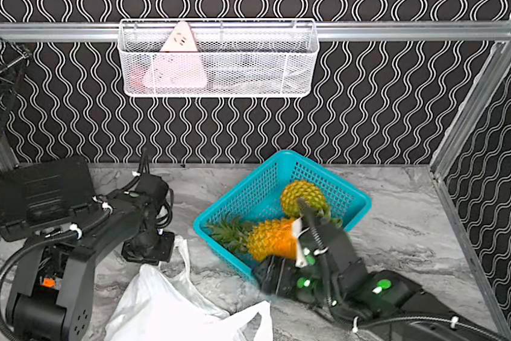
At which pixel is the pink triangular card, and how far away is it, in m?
(179, 64), 0.905 m
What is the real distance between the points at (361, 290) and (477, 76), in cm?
76.4
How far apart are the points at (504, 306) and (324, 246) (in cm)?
67.8
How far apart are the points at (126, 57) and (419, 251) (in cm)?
79.1
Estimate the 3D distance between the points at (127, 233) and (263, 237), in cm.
32.0
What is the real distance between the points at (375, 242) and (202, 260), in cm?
42.0
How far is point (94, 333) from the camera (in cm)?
93.2
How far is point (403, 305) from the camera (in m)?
0.553
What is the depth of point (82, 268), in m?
0.554
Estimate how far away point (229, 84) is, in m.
0.917
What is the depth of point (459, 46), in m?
1.002
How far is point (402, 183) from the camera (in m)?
1.199
